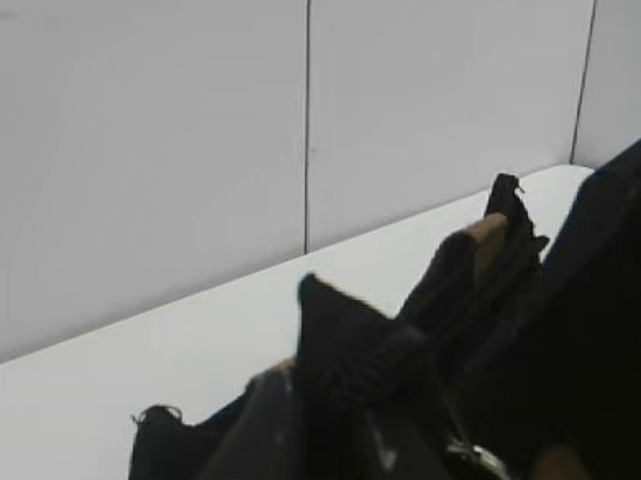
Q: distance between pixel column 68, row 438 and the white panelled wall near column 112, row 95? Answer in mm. 224 mm
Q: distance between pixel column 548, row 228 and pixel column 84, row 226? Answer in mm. 426 mm
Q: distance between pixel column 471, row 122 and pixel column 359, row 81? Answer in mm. 163 mm
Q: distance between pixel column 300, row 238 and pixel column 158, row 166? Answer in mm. 161 mm
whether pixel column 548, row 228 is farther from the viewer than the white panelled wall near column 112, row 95 Yes
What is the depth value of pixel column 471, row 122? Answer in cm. 79.2 cm
